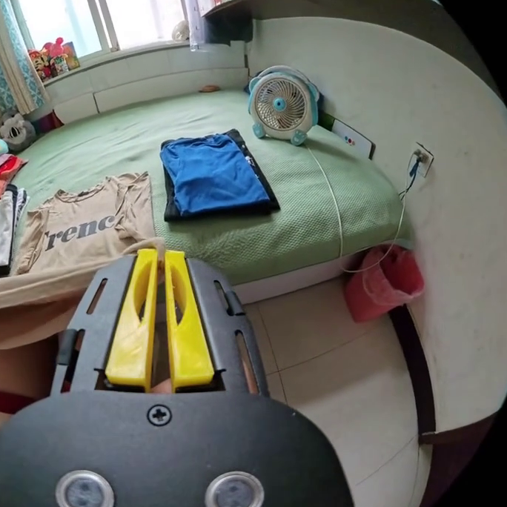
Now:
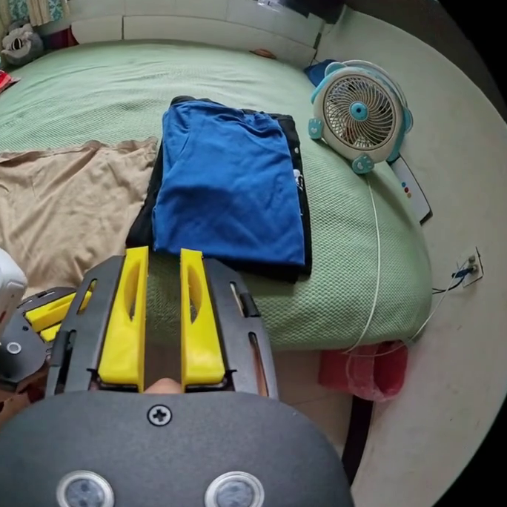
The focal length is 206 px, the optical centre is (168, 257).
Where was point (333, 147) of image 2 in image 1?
[275, 136]
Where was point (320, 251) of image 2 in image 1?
[282, 195]
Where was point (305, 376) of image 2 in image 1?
[338, 320]
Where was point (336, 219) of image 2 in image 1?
[287, 176]
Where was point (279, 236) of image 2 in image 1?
[247, 190]
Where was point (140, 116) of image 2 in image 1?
[144, 161]
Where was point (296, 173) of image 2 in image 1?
[248, 158]
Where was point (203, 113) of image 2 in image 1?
[183, 145]
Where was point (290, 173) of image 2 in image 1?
[243, 159]
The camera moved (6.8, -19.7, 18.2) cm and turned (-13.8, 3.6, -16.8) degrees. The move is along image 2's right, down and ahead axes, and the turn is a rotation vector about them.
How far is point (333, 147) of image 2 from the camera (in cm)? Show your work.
Match in image 1: (275, 136)
Lens distortion: too large to triangulate
Depth by eye ≈ 44.7 cm
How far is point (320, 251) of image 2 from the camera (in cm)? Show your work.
Match in image 1: (282, 195)
Lens distortion: too large to triangulate
Depth by eye ≈ 33.5 cm
